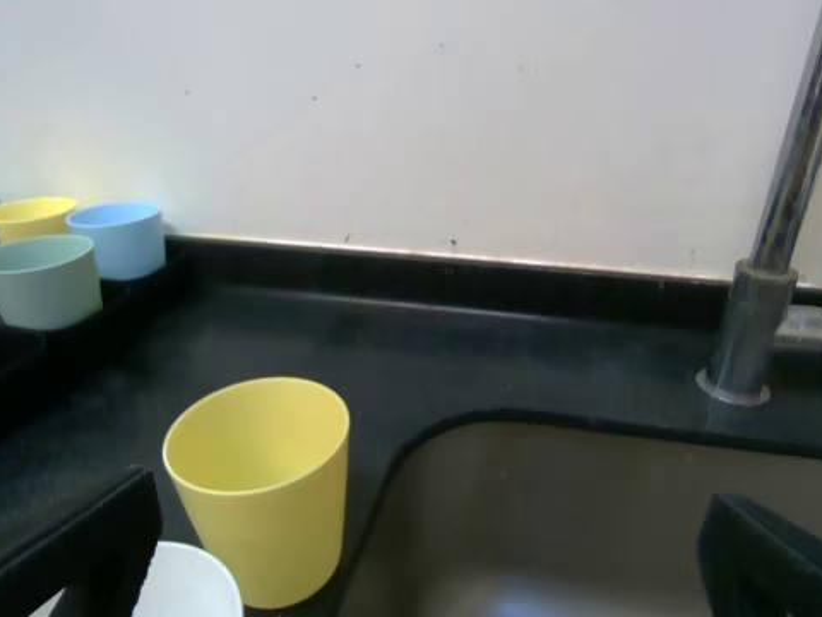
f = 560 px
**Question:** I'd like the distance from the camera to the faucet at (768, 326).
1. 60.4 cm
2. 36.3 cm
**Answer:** 2

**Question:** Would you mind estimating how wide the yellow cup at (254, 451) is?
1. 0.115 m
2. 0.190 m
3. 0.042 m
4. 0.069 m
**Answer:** 4

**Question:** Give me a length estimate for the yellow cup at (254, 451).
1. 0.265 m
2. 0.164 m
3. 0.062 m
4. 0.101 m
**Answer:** 4

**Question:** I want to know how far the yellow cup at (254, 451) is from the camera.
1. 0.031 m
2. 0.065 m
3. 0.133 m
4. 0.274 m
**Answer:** 4

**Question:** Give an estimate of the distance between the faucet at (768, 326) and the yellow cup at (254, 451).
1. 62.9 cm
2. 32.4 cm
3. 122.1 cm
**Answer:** 2

